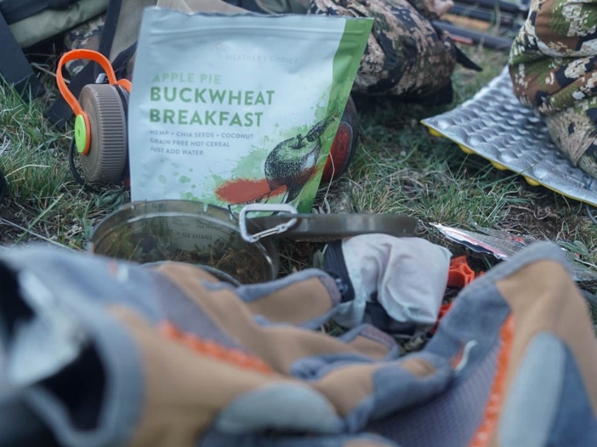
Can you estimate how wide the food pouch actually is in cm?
It measures about 17.3 centimetres.
